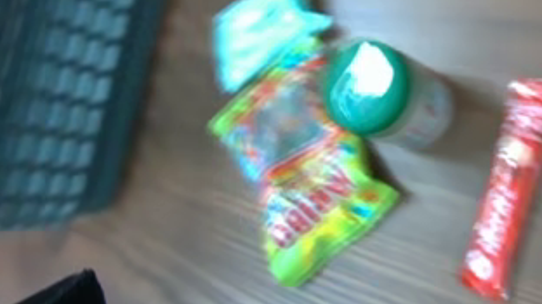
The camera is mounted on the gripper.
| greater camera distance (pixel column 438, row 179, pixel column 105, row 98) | pixel column 105, row 98 |
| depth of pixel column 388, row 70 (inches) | 14.1 |
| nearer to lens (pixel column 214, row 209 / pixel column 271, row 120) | pixel column 271, row 120 |
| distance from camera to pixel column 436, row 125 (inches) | 15.9 |
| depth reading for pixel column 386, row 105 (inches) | 14.1 |
